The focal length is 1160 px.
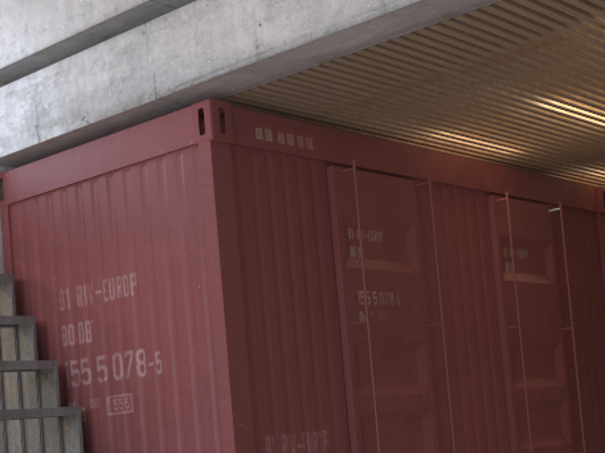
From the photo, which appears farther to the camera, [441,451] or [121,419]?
[441,451]

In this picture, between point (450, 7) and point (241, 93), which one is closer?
point (450, 7)

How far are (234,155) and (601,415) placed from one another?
178 inches

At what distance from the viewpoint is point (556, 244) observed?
937cm

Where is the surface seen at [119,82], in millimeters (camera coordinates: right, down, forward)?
(-1043, -812, 6683)

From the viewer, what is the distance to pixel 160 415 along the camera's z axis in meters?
6.46

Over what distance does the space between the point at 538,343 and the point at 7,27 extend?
174 inches

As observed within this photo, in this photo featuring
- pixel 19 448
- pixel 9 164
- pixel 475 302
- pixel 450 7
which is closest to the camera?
pixel 450 7

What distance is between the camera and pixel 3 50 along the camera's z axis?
7410mm

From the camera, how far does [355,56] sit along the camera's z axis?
20.1ft

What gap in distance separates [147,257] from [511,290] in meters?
3.13

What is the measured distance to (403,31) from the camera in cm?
583

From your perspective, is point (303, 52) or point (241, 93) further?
point (241, 93)

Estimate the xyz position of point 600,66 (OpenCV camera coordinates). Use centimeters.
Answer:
(166, -88, 686)

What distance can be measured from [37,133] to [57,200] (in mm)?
427

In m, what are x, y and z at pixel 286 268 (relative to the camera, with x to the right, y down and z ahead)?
(-0.09, 0.24, 6.70)

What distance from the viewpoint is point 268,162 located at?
6.75 m

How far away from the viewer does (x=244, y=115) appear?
6.60 meters

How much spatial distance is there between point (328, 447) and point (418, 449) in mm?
920

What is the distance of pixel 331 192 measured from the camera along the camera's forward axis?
7.14m

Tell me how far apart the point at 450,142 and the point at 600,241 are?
2389 millimetres

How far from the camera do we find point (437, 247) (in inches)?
315

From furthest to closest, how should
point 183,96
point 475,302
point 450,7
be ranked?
1. point 475,302
2. point 183,96
3. point 450,7
